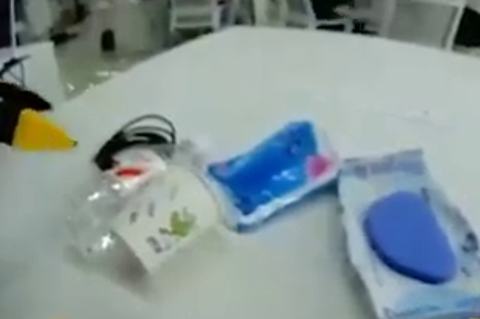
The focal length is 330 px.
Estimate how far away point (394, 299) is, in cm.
21.4
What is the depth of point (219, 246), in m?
0.28
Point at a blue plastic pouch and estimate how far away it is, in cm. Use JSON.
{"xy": [290, 164], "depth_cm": 34.4}
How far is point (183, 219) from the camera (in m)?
0.25
